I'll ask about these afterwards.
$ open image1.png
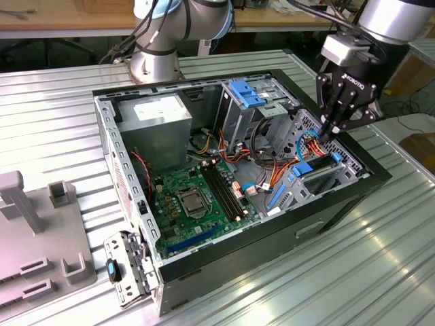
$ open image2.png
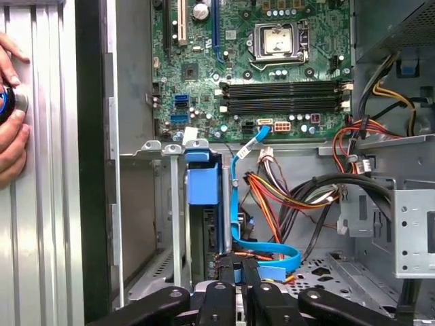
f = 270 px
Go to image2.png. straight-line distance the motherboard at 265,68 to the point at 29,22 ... 340 mm
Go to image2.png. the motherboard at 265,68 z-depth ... 334 mm
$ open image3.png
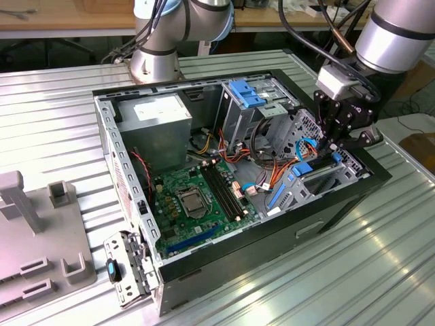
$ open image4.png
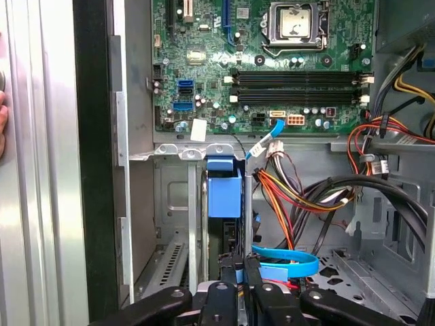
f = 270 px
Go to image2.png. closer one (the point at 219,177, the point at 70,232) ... The point at 219,177
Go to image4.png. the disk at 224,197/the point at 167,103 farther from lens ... The point at 167,103
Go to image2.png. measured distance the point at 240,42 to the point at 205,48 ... 44 mm
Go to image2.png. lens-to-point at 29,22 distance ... 378 mm
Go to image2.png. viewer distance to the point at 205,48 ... 341 mm
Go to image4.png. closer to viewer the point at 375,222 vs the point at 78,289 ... The point at 375,222
